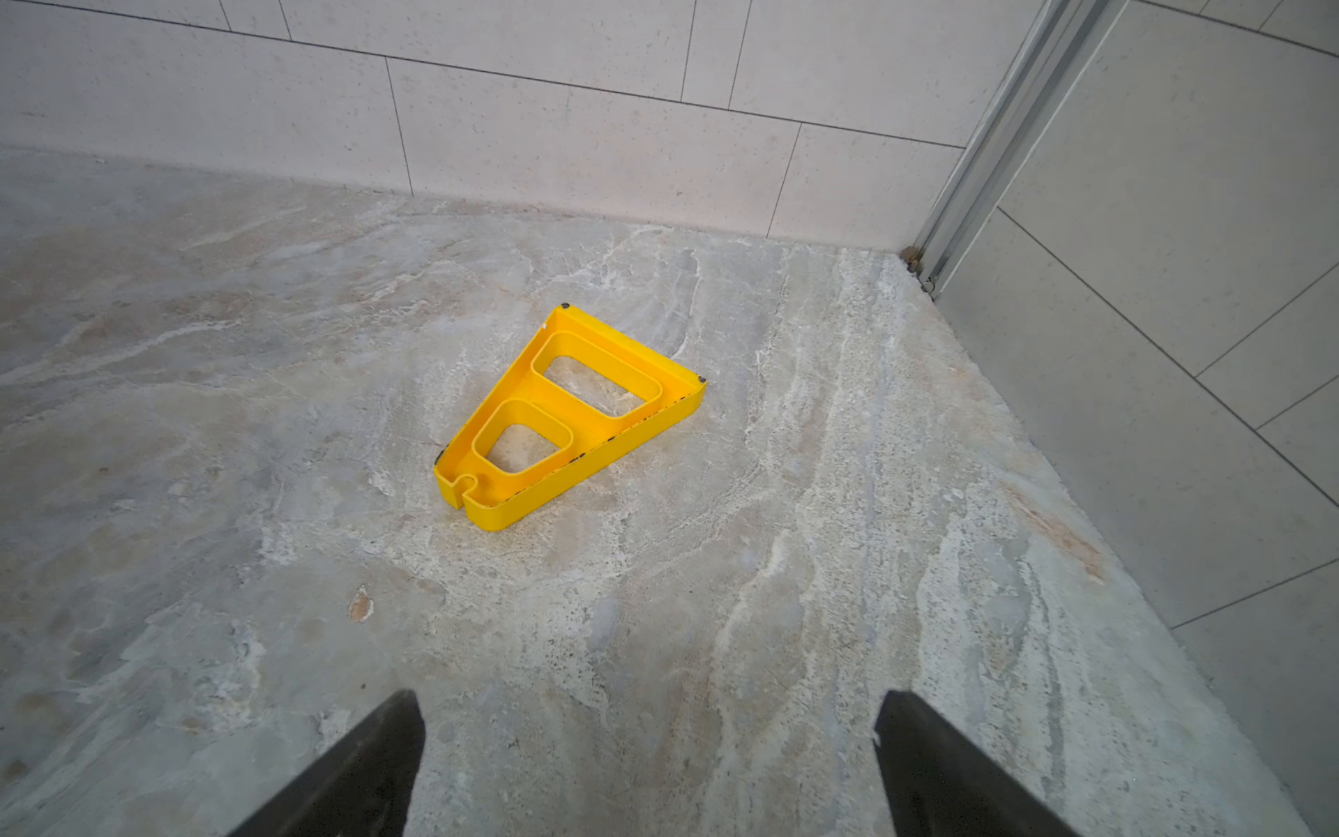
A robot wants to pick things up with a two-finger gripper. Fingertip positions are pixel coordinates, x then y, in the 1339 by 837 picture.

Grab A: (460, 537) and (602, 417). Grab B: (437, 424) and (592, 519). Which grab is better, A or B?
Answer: A

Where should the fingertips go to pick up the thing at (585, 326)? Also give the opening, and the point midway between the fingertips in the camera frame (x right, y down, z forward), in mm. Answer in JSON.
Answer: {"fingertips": [[591, 395], [658, 481]], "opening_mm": 63, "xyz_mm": [-14, -4, 239]}

